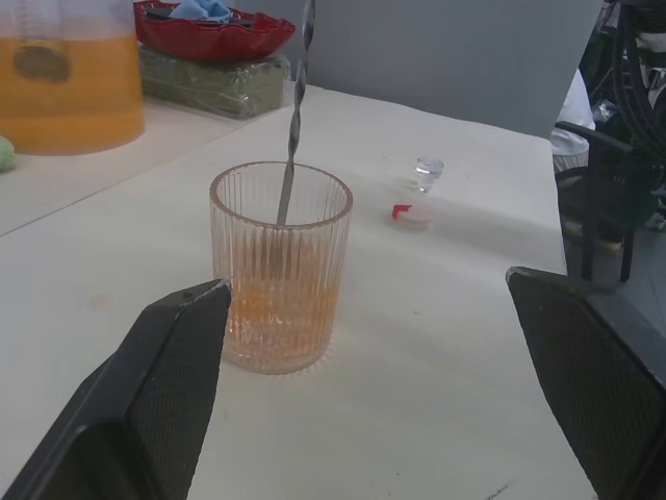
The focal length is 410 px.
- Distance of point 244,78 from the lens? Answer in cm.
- 51.2cm.
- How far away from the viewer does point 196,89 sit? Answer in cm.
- 53.4cm.
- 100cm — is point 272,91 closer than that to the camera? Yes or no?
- Yes.
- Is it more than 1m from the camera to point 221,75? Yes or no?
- No.
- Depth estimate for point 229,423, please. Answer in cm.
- 19.8cm.
